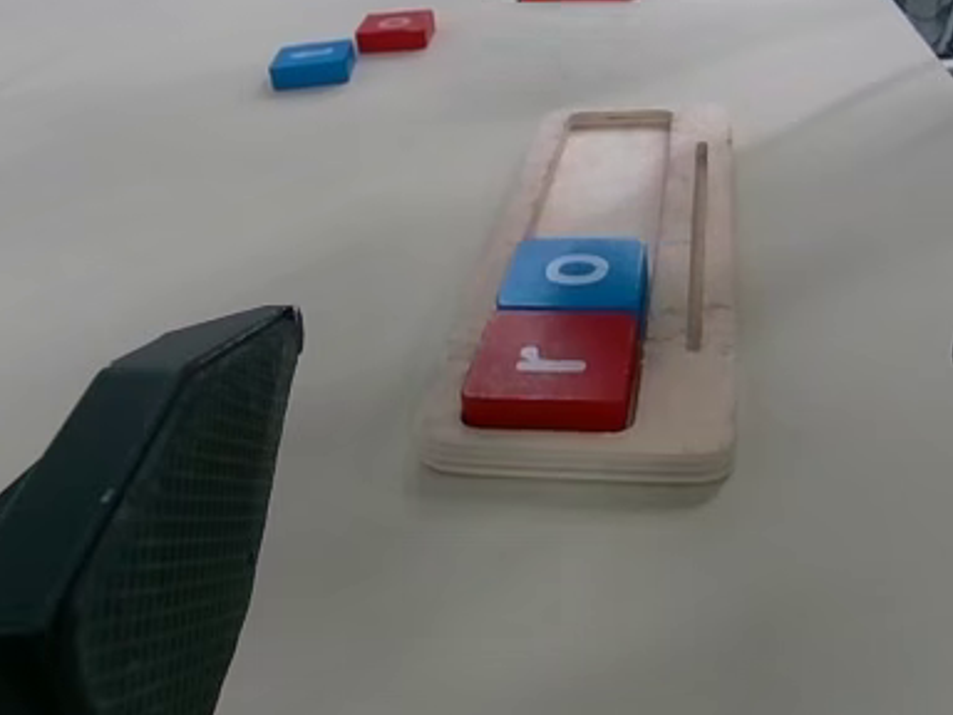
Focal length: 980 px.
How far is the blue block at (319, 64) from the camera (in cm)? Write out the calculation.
Physical size ≈ 3.4 cm
Edges: (268, 71), (354, 60)
Apparent size = √((354 - 268)² + (71 - 60)²) = 87 px
Depth = focal length × physical size / apparent size = 980 × 3.4 / 87 = 38.3 cm
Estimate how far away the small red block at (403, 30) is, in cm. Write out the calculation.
Physical size ≈ 3.2 cm
Edges: (355, 35), (431, 28)
Apparent size = √((431 - 355)² + (35 - 28)²) = 76 px
Depth = focal length × physical size / apparent size = 980 × 3.2 / 76 = 41.3 cm
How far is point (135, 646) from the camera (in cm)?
6.4
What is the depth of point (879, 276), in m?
0.23
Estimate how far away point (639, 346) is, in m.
0.20
